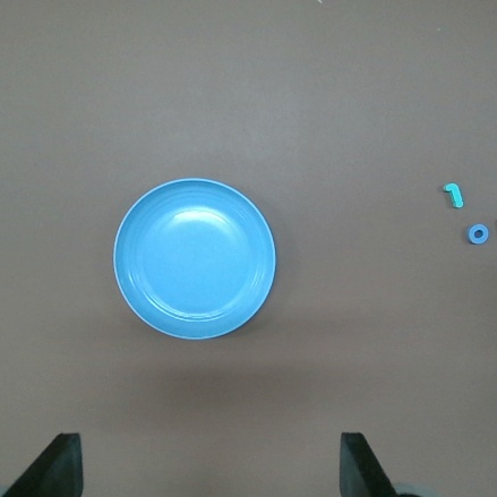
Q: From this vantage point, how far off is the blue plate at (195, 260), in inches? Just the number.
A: 21.8
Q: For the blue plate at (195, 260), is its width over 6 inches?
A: Yes
